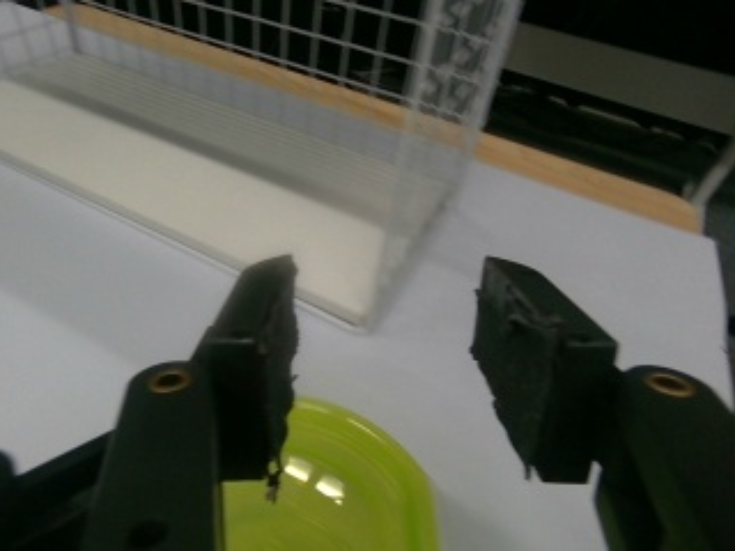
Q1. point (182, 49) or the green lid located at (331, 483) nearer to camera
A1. The green lid located at (331, 483).

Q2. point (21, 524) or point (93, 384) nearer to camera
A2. Point (21, 524).

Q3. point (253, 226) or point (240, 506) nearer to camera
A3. Point (240, 506).

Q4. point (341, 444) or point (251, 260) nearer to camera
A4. Point (341, 444).

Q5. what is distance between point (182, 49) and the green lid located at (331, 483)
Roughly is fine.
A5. 508 millimetres.

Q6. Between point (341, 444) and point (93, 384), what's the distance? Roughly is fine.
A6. 127 millimetres.

